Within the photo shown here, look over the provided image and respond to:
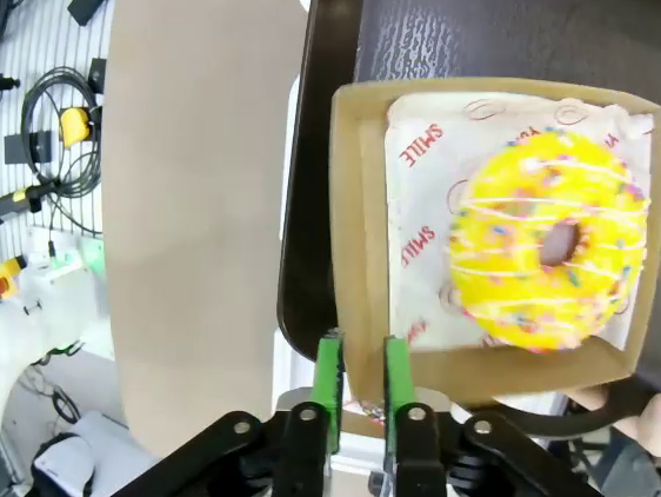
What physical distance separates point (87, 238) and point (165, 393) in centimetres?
32.8

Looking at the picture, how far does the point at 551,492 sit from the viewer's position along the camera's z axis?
0.07m

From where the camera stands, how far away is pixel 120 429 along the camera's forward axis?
1.82m

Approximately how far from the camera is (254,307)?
0.47m

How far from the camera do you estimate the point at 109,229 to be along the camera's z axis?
0.49 m

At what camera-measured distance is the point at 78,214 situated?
675 mm

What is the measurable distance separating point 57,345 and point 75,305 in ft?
0.25

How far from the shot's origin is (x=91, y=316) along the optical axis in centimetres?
66.9

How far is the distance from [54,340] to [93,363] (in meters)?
1.49

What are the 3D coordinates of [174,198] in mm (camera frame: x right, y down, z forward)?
(-177, -57, 462)

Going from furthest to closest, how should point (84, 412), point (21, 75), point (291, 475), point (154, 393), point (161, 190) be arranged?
point (84, 412), point (21, 75), point (154, 393), point (161, 190), point (291, 475)

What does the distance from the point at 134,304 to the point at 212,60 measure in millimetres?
316

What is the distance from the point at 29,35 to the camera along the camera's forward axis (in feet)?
2.02

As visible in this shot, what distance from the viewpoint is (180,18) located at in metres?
0.41

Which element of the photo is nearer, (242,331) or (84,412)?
(242,331)

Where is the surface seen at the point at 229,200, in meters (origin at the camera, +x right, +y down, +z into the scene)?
(-0.107, -0.051, 0.447)

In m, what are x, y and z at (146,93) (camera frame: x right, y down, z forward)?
(-0.211, -0.178, 0.439)

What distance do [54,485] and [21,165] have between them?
5.094ft

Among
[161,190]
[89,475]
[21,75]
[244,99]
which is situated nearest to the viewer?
[244,99]

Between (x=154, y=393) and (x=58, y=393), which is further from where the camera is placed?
(x=58, y=393)

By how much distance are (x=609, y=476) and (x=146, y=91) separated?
4.651ft

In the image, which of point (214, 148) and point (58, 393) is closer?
point (214, 148)

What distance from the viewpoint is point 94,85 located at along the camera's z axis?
0.59 m
